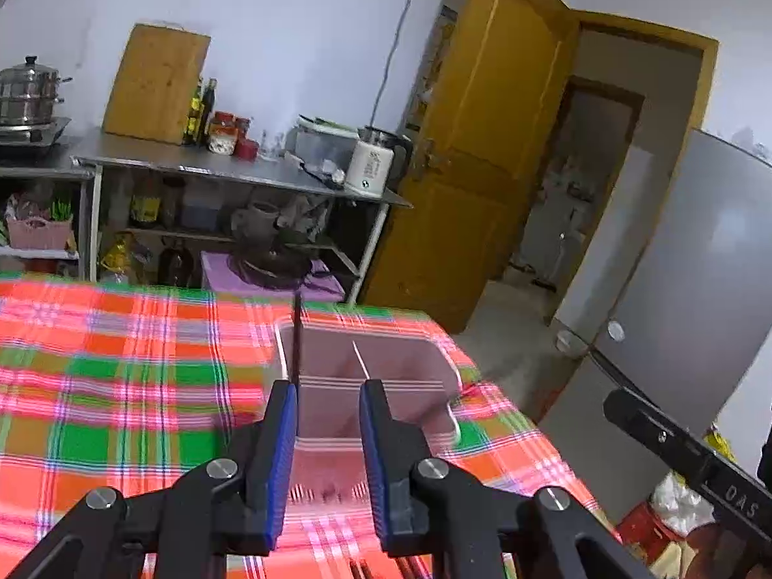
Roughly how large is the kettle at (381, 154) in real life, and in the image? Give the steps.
Physical size ≈ 24.4 cm
Edges: (369, 196), (388, 131)
Size in pixels = √((388 − 369)² + (196 − 131)²) = 68 px
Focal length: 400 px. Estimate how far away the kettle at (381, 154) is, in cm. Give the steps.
Depth = focal length × physical size / size in pixels = 400 × 24.4 / 68 = 143.5 cm
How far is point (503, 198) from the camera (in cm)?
186.7
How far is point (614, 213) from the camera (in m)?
2.38
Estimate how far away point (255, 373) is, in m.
0.44
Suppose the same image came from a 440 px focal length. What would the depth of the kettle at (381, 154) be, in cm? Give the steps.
Depth = focal length × physical size / size in pixels = 440 × 24.4 / 68 = 157.9 cm
